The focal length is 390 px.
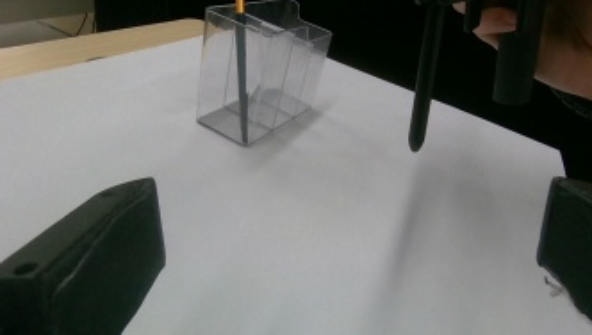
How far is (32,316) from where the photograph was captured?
55mm

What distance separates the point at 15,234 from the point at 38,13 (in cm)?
156.4

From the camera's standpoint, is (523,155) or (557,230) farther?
(523,155)

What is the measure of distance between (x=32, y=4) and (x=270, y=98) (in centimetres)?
150.3

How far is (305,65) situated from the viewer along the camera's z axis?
357 mm

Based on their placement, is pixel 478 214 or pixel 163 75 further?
pixel 163 75

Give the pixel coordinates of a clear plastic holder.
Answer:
(264, 73)

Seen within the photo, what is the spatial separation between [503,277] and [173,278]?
0.228 meters

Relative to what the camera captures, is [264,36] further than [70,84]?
No

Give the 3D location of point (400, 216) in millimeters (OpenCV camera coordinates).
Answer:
(84, 39, 306)

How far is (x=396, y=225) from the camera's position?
297mm

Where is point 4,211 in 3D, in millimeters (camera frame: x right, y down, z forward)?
(-166, 25, 227)

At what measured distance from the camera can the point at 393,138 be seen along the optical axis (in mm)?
416

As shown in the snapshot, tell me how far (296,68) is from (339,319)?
0.219 metres

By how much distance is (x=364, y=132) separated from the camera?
0.411 meters

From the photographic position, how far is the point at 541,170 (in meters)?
0.439

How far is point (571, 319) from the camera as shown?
25.7 centimetres

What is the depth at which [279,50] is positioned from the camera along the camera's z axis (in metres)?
0.304
